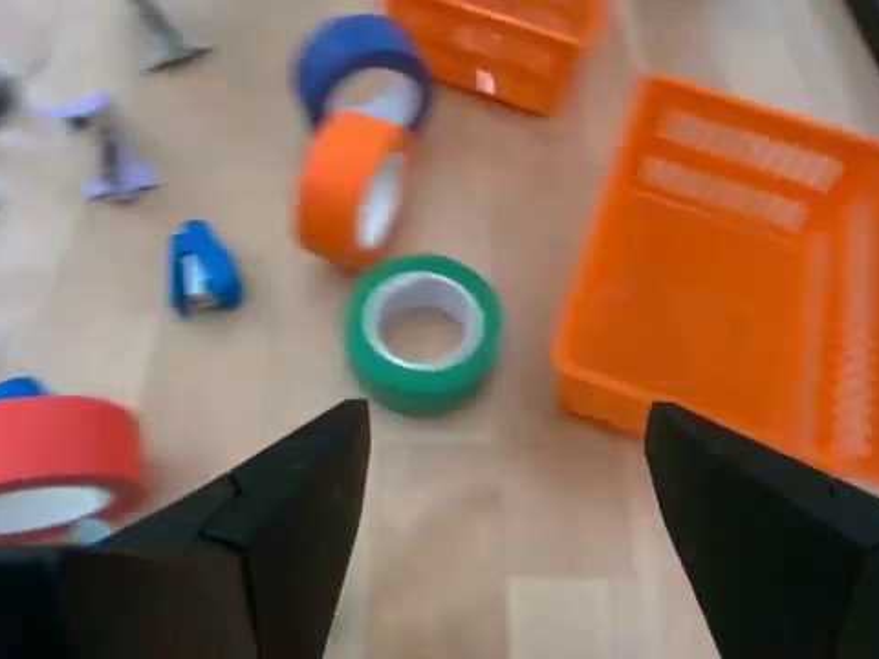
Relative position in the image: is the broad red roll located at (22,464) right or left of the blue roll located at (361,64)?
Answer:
left
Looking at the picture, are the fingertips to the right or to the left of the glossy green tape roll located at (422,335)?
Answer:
right
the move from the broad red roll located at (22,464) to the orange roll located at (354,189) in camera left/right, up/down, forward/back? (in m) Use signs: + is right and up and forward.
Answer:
(+0.081, +0.088, +0.056)
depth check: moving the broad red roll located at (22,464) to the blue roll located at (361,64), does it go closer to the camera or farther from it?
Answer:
farther
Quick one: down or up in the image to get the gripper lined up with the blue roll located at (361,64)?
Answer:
up
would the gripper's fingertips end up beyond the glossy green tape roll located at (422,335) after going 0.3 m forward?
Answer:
Yep
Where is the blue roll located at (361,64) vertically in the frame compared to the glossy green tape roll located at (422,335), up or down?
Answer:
up
